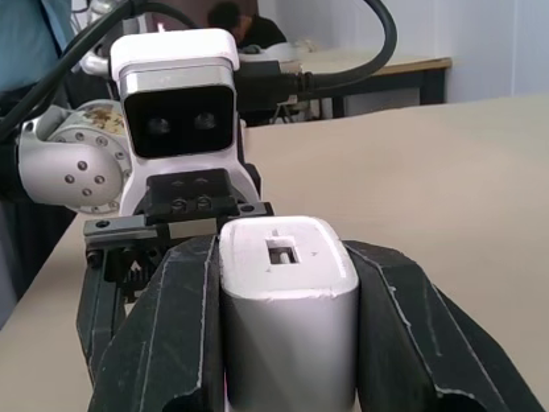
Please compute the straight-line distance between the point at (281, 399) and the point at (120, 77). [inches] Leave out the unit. 5.5
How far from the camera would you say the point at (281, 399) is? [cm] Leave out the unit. 8.4
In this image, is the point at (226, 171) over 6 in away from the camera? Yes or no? yes
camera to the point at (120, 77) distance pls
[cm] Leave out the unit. 18.4
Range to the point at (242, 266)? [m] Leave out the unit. 0.085
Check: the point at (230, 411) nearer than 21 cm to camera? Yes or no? yes
